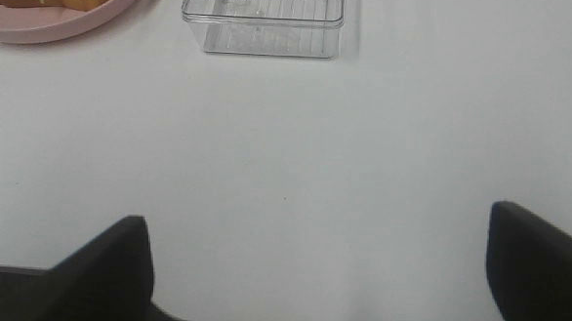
do i go right to grab the plate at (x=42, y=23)?

No.

